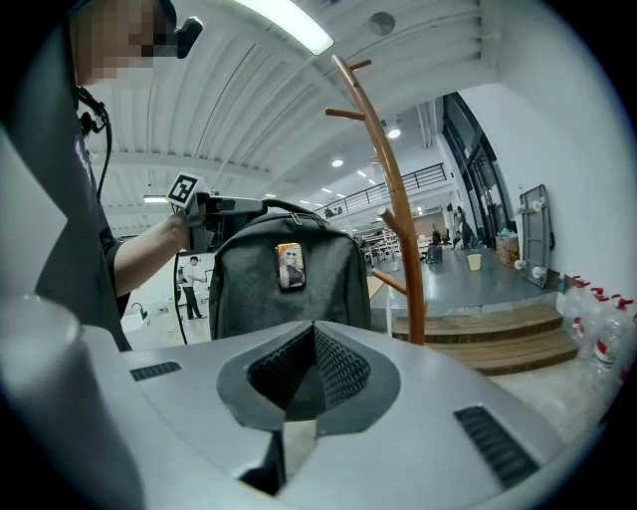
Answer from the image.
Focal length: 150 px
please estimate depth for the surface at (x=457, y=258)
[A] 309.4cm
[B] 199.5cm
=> A
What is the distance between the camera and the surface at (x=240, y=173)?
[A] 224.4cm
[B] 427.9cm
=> A
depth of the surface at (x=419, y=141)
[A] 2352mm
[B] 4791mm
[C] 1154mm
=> B
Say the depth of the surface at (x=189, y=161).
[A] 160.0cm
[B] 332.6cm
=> A
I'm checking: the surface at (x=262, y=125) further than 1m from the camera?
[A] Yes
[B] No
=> A
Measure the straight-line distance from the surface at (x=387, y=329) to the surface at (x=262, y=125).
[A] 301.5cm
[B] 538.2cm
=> A
